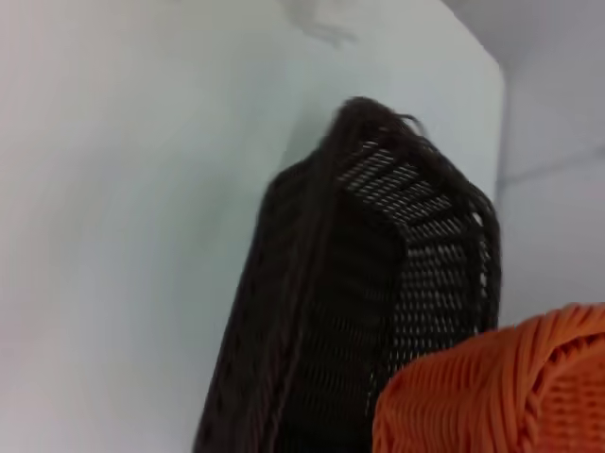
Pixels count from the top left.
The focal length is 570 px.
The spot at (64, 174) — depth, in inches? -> Roughly 14.1 inches.
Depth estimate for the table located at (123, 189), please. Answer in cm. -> Roughly 38.3 centimeters.
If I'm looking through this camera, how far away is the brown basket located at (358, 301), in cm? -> Roughly 52.2 centimeters.
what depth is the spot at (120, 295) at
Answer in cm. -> Roughly 36.9 centimeters.
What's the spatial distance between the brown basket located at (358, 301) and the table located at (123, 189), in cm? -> Roughly 23.8 centimeters.
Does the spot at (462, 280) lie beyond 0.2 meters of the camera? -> Yes.
